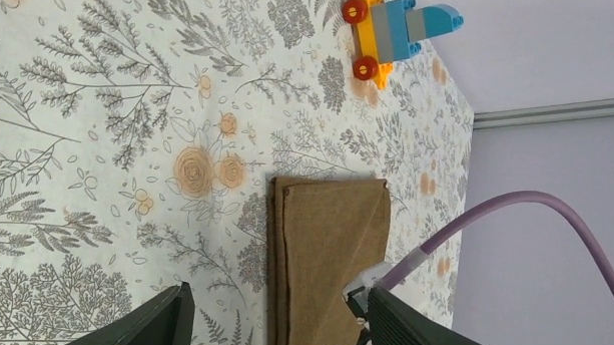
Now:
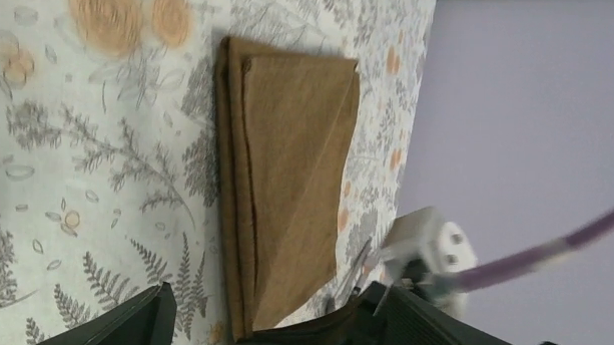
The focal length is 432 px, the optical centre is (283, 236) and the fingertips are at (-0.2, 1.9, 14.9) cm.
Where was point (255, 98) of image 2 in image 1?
[295, 212]
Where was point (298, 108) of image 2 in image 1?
[333, 218]
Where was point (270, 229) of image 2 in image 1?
[314, 307]
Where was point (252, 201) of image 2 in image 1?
[288, 283]
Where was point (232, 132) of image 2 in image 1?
[276, 237]
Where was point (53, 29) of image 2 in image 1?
[164, 185]
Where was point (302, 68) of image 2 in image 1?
[334, 190]
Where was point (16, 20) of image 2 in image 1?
[147, 182]
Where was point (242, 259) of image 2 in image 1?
[279, 326]
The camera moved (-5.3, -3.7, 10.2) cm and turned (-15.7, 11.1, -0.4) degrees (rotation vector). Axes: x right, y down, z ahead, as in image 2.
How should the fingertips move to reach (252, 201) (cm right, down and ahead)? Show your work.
Match in image 1: (288, 283)
Lens distortion: small
Corrected for the turn = (288, 283) rotated by (15.7, -11.1, 0.4) degrees = (203, 163)
Disparity in x = 203 - 252 = -49 px
Pixels from centre = 203 - 283 = -80 px
Depth = (focal length × move right - pixels from centre × move ahead) / disparity = (432 × (-5.3) - (-80) × 10.2) / (-49) = (-2289.6 - (-816)) / (-49) = -1473.6 / (-49) = 30.1 cm
Right of the camera = (x - centre x) × depth / focal length = (252 - 283) × 30.1 / 432 = -2.2 cm
Down from the camera = (y - centre y) × depth / focal length = (201 - 236) × 30.1 / 432 = -2.4 cm
Offset = (right, down, depth) - fingertips = (-2.2, -2.4, 30.1) - (-0.2, 1.9, 14.9) = (-2.0, -4.3, 15.2) cm
Would closing now pinch that exact spot? no
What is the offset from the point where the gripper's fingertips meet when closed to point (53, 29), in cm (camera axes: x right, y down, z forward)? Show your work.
Match in image 1: (164, 185)
Lens distortion: small, but the shift is too small to rely on once the turn is undone
Estimated depth ≈ 16.7 cm
Right of the camera = (x - centre x) × depth / focal length = (53 - 283) × 16.7 / 432 = -8.9 cm
Down from the camera = (y - centre y) × depth / focal length = (29 - 236) × 16.7 / 432 = -8.0 cm
Offset = (right, down, depth) - fingertips = (-8.9, -8.0, 16.7) - (-0.2, 1.9, 14.9) = (-8.7, -9.9, 1.8) cm
Would closing now pinch that exact spot? no
